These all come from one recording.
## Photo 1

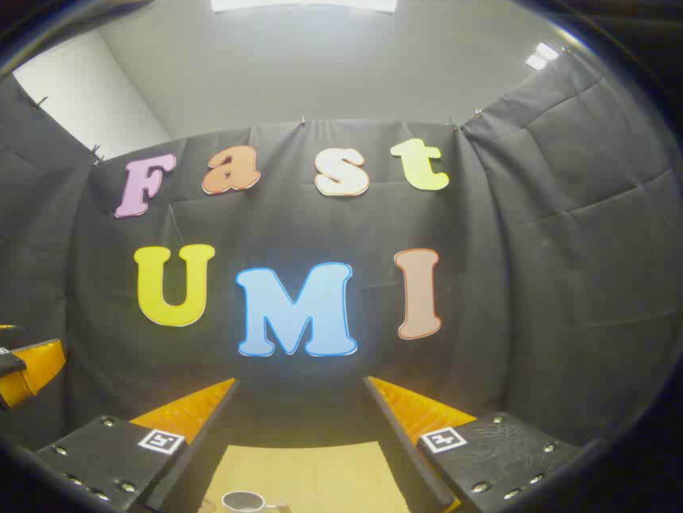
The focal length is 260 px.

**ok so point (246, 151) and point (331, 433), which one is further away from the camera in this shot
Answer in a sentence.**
Point (246, 151) lies farther out.

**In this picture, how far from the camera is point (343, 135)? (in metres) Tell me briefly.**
About 0.84 m from the camera.

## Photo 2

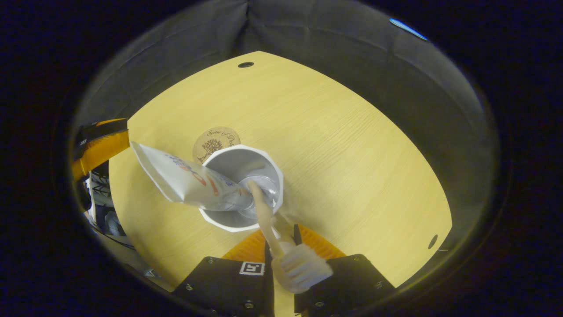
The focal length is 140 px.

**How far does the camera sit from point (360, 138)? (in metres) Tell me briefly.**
Somewhere near 0.25 m.

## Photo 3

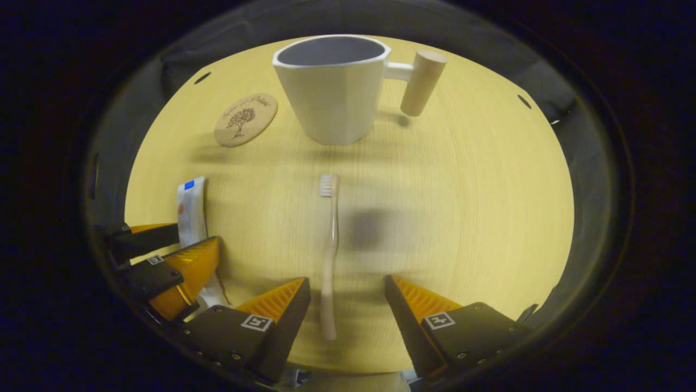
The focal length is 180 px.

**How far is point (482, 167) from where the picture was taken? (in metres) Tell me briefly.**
Estimated at 0.17 m.

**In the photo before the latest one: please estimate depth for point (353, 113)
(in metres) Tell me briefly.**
About 0.27 m from the camera.

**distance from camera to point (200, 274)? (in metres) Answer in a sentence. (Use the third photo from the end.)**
That's 0.66 m.

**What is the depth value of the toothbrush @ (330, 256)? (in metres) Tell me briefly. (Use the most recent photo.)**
0.16 m.

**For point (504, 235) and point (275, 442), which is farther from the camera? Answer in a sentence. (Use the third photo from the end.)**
I think point (504, 235).

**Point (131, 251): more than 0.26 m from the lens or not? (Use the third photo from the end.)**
Yes

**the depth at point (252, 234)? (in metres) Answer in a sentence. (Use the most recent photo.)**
I'd say 0.17 m.

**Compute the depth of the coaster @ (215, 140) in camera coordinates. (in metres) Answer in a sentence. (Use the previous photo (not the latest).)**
It's roughly 0.24 m from the lens.

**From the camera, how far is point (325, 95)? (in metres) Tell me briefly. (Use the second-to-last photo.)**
Around 0.30 m.

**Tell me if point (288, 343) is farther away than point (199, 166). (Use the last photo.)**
No

